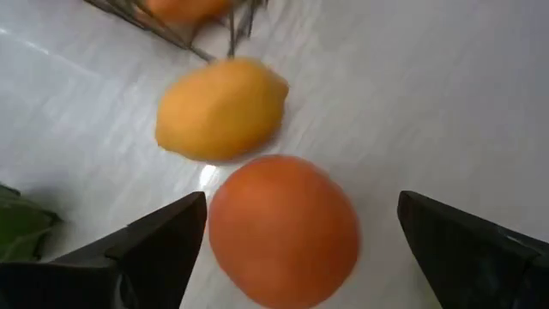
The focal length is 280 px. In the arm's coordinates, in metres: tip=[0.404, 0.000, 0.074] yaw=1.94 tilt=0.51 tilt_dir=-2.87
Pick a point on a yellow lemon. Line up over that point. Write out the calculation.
Yellow lemon: pixel (221, 106)
Where the gripper would land: (298, 205)
Error right in the picture ≈ -0.037 m
Error up in the picture ≈ 0.050 m
Picture right, in the arm's axes = (cos(yaw), sin(yaw)) = (cos(1.94), sin(1.94)) = (-0.361, 0.933)
Picture up, in the arm's axes = (-sin(yaw), cos(yaw)) = (-0.933, -0.361)
Move = error right * picture right + error up * picture up = -0.037 * (-0.361, 0.933) + 0.050 * (-0.933, -0.361) = (-0.033, -0.053) m
Target = tip + move = (0.404, 0.000) + (-0.033, -0.053) = (0.371, -0.053) m
Length of the move = sqrt((-0.033)^2 + (-0.053)^2) = 0.062 m
Lined up to begin with (within 0.02 m)? 0.062 >= 0.02, so no
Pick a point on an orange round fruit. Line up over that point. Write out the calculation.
Orange round fruit: pixel (283, 227)
Where the gripper would land: (298, 205)
Error right in the picture ≈ -0.007 m
Error up in the picture ≈ -0.009 m
Picture right, in the arm's axes = (cos(yaw), sin(yaw)) = (cos(1.94), sin(1.94)) = (-0.361, 0.933)
Picture up, in the arm's axes = (-sin(yaw), cos(yaw)) = (-0.933, -0.361)
Move = error right * picture right + error up * picture up = -0.007 * (-0.361, 0.933) + (-0.009) * (-0.933, -0.361) = (0.011, -0.003) m
Target = tip + move = (0.404, 0.000) + (0.011, -0.003) = (0.415, -0.003) m
Length of the move = sqrt(0.011^2 + (-0.003)^2) = 0.011 m
Lined up to begin with (within 0.02 m)? 0.011 < 0.02, so yes
